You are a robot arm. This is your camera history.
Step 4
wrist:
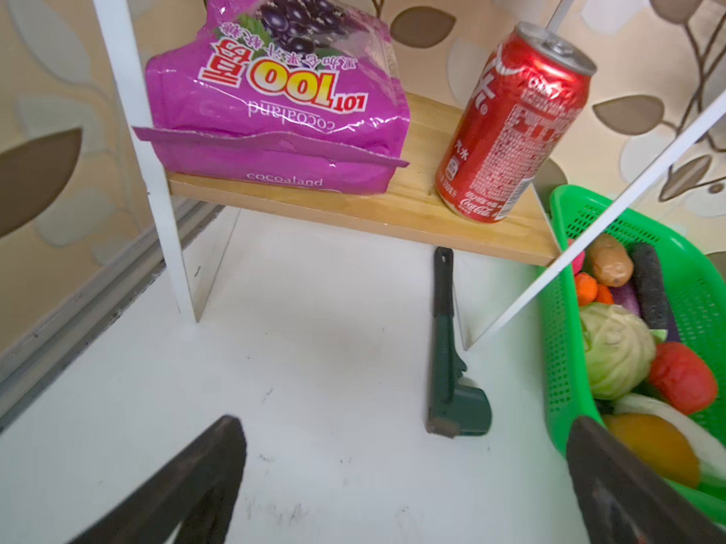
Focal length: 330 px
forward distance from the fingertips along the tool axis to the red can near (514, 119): 14 centimeters
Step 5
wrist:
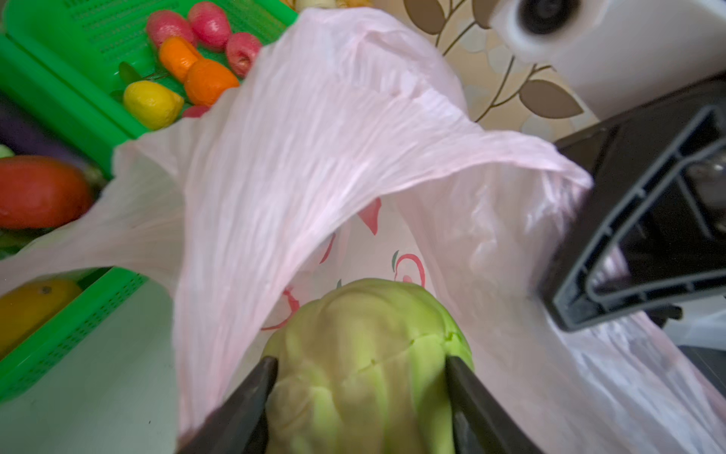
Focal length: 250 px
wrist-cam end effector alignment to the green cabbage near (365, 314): right 0 centimeters and up 3 centimeters
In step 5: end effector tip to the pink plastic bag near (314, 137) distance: 8 centimeters
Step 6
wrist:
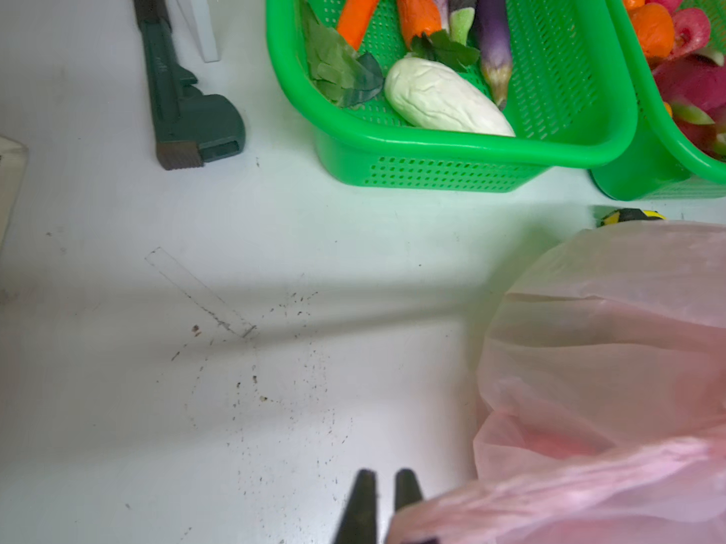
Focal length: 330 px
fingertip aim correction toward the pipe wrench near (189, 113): left 14 centimeters and up 9 centimeters
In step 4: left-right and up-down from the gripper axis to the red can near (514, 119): right 7 centimeters and up 6 centimeters
